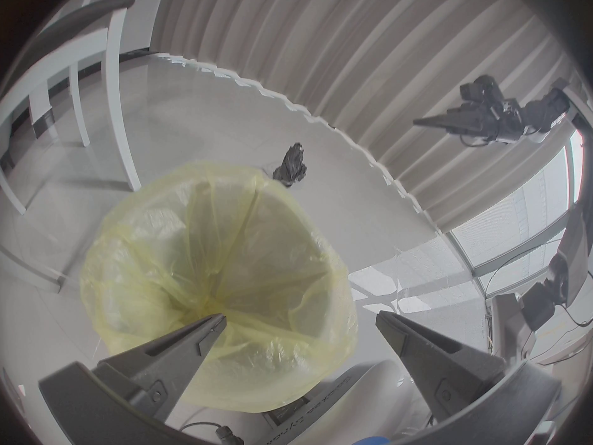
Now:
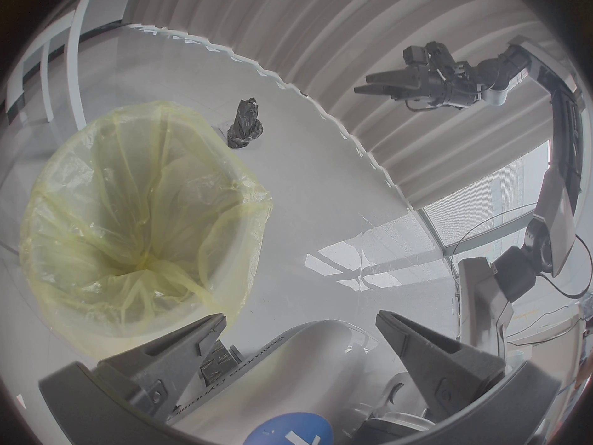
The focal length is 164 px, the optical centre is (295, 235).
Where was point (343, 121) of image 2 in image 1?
[370, 150]
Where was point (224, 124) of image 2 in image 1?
[268, 165]
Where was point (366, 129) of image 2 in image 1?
[394, 156]
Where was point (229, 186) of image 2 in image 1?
[318, 256]
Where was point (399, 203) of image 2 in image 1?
[427, 227]
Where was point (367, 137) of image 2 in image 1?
[395, 165]
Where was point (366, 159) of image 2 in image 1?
[393, 188]
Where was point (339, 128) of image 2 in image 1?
[366, 158]
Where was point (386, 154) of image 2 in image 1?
[415, 181]
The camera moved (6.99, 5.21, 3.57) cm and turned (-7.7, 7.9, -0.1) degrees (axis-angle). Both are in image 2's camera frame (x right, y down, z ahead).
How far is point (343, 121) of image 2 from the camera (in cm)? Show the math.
Match in image 1: (370, 150)
Lens distortion: too large to triangulate
Depth by eye ≈ 102.8 cm
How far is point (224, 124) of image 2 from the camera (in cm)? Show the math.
Match in image 1: (268, 165)
Lens distortion: too large to triangulate
Depth by eye ≈ 48.5 cm
